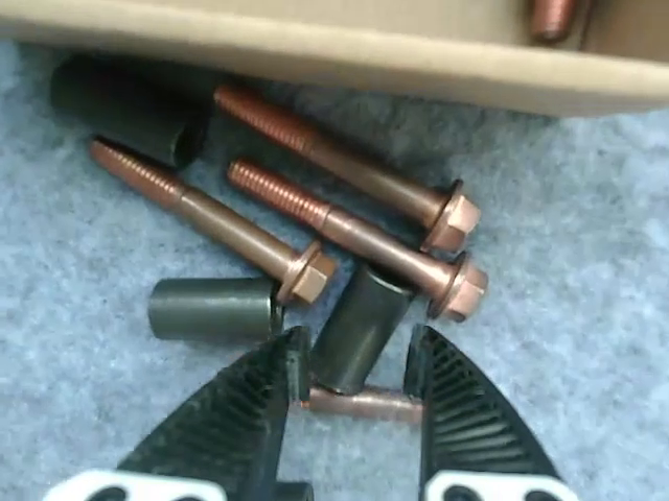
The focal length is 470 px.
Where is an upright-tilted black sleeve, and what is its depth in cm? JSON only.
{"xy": [361, 323], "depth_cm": 12.4}
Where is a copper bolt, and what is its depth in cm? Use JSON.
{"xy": [366, 403], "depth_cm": 13.4}
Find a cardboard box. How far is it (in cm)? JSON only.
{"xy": [315, 53], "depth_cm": 7.6}
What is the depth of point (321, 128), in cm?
12.3
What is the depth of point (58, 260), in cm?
14.4
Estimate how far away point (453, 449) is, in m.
0.09
